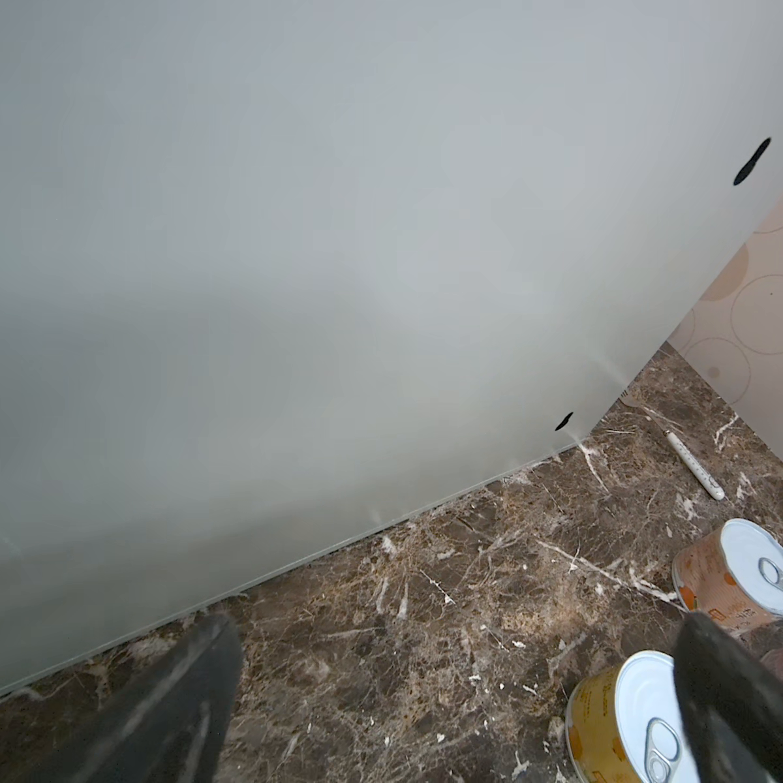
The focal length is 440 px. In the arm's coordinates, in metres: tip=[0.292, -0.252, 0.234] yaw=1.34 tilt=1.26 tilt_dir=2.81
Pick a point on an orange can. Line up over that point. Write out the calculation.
Orange can: pixel (735, 575)
Where the gripper would land: (323, 775)
Gap right in the image ≈ 0.289 m
Gap up in the image ≈ 0.114 m
Image right, in the arm's axes = (cos(yaw), sin(yaw)) = (cos(1.34), sin(1.34)) = (0.229, 0.973)
Image up, in the arm's axes = (-sin(yaw), cos(yaw)) = (-0.973, 0.229)
Move = gap right × image right + gap up × image up = 0.289 × (0.229, 0.973) + 0.114 × (-0.973, 0.229) = (-0.045, 0.307) m
Goal = tip + move = (0.292, -0.252) + (-0.045, 0.307) = (0.247, 0.055) m
Length of the move = √((-0.045)² + 0.307²) = 0.310 m
Already lined up (within 0.02 m)? 0.310 ≥ 0.02, so no
